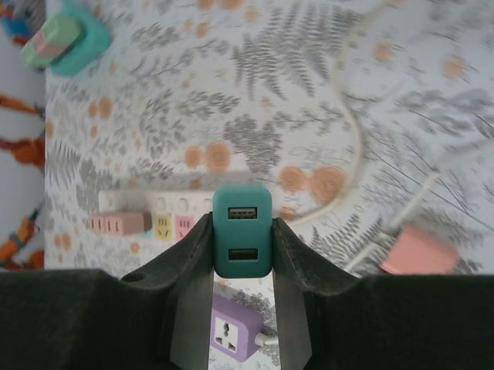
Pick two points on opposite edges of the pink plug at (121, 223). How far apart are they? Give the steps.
Actual size ≈ 8.9 cm
Opposite edges: (89, 223), (151, 223)
Size in the image = 151 - 89 = 62 px
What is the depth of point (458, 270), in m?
0.246
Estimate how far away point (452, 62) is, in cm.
23.9
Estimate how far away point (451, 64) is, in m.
0.240
